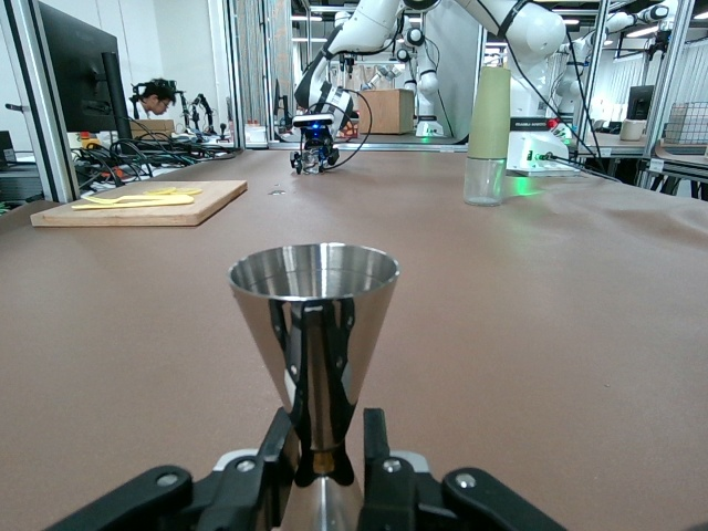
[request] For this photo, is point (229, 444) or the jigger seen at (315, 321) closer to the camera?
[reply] the jigger seen at (315, 321)
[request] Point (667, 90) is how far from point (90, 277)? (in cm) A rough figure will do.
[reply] around 209 centimetres
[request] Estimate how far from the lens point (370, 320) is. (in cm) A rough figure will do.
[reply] around 11 centimetres
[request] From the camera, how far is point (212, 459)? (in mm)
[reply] around 203 millimetres
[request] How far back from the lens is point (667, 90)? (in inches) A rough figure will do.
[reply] around 66 inches
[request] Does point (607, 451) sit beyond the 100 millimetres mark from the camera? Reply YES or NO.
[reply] YES
